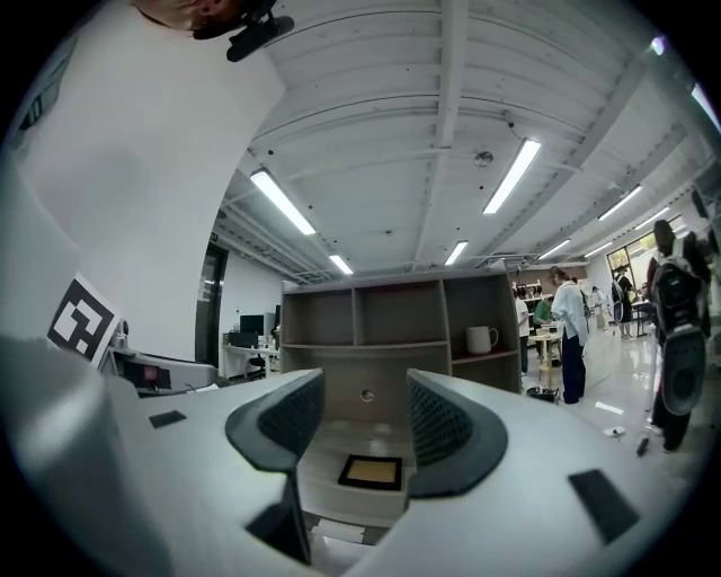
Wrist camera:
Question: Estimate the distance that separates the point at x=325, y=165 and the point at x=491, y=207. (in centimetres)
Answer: About 222.1 cm, straight-line.

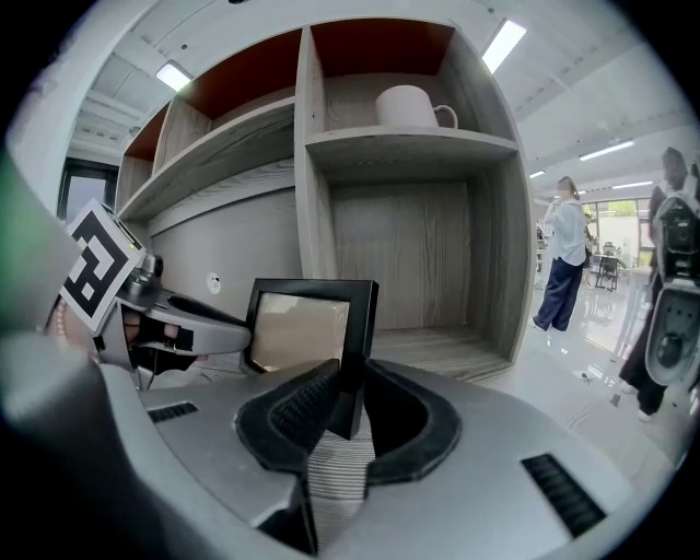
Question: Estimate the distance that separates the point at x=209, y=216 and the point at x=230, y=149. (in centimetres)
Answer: About 19.1 cm, straight-line.

